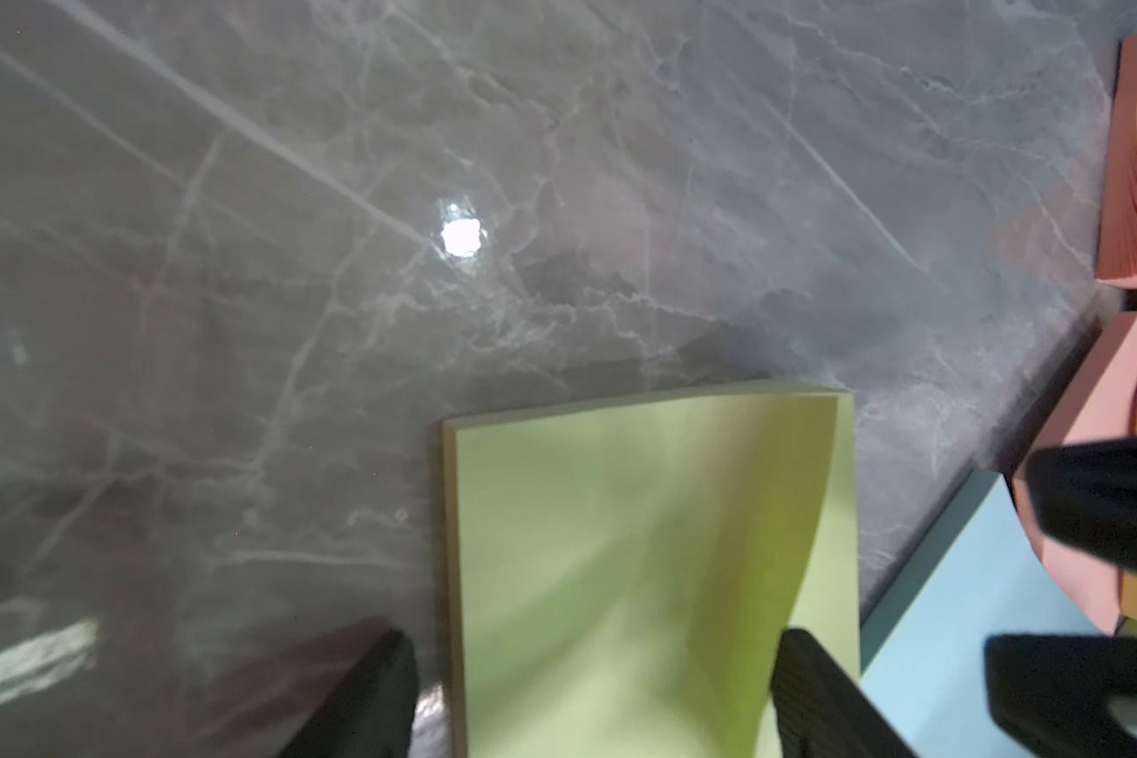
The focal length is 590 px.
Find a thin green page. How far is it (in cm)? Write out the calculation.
Location: (655, 522)
Endpoints: (453, 629), (856, 620)
Apparent size = √((856 - 453)² + (629 - 620)²) = 403 px
Physical size ≈ 7.5 cm
Depth = focal length × physical size / apparent size = 590 × 7.5 / 403 = 11.0 cm
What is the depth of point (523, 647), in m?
0.102
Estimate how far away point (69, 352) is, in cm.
7.8
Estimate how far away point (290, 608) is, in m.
0.091
